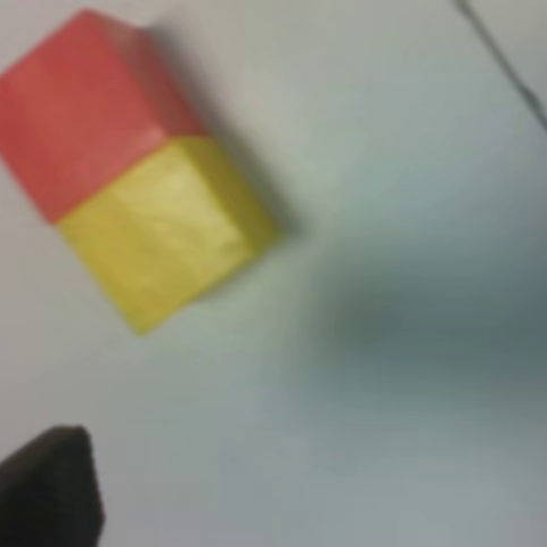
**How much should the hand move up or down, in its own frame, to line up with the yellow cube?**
up by 18 mm

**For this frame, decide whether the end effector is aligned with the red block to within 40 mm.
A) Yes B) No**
B

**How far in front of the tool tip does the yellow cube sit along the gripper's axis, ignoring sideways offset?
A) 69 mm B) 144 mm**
A

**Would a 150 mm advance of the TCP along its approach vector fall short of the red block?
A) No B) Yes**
A

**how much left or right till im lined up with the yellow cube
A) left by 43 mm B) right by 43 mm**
A

